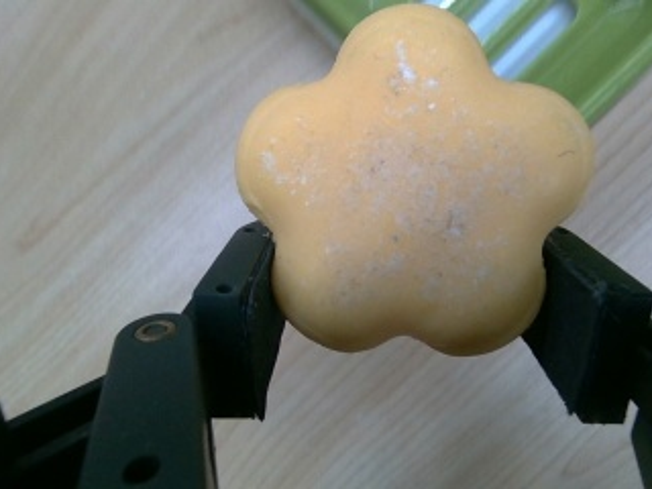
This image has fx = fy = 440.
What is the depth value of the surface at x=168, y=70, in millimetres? The surface at x=168, y=70 sits 180 mm from the camera.
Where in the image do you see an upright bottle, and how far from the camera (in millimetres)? I can't find the upright bottle in this picture.
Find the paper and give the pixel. I don't see any paper in this image.
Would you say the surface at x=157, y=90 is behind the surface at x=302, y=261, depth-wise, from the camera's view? yes
